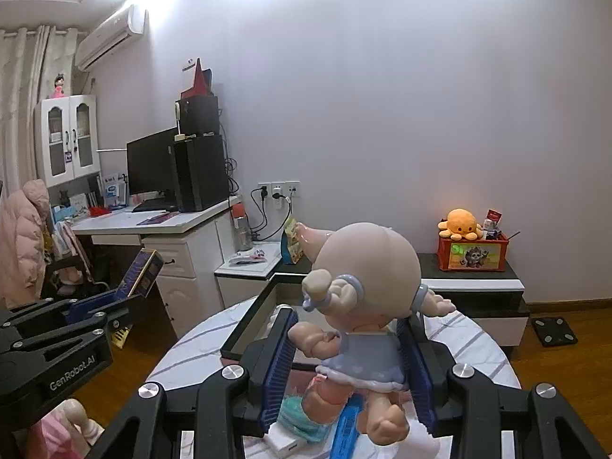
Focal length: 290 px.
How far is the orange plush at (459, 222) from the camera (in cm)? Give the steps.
Actual size ~ 14.1 cm
Edges: (459, 208), (459, 240)
Apparent size = 240 - 208 = 32 px
Depth = focal length * actual size / apparent size = 290 * 14.1 / 32 = 127.8 cm
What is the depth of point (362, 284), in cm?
8.5
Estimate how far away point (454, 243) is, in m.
1.244
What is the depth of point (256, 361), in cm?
8.3
